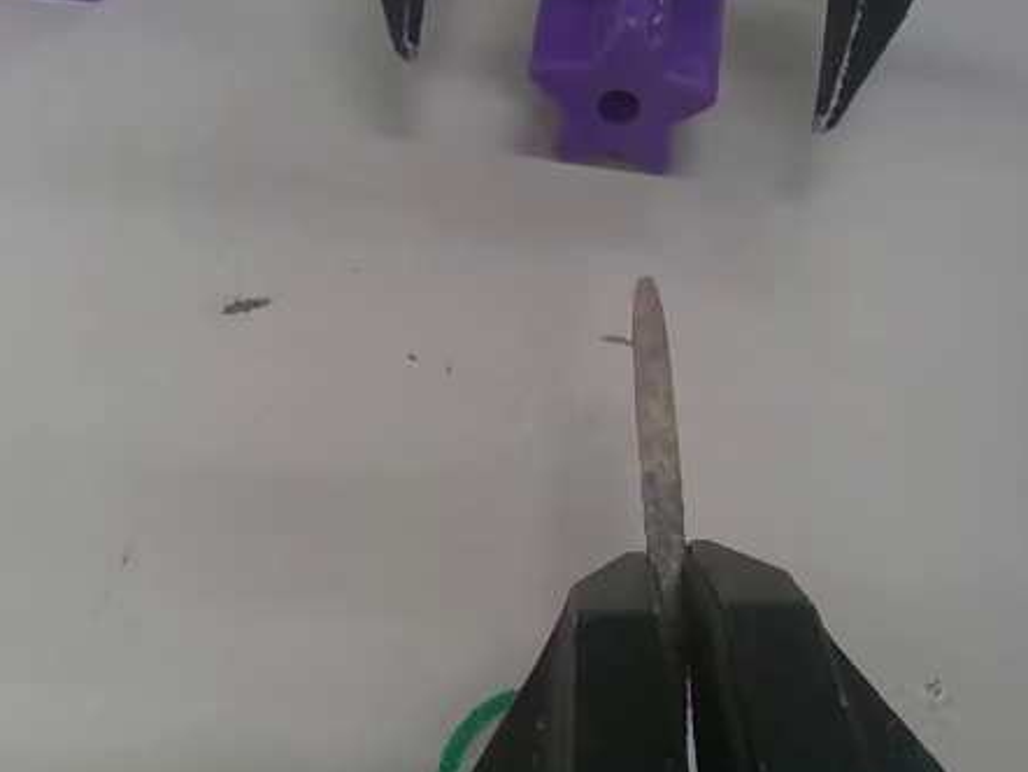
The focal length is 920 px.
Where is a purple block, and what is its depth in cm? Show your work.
Pixel: (626, 45)
Edges: (534, 46), (719, 60)
Size in pixels = sqrt((719 - 534)**2 + (60 - 46)**2) = 186 px
Actual size ~ 3.1 cm
Depth = focal length * actual size / size in pixels = 920 * 3.1 / 186 = 15.3 cm
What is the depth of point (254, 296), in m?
0.149
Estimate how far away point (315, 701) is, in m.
0.121
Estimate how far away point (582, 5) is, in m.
0.156
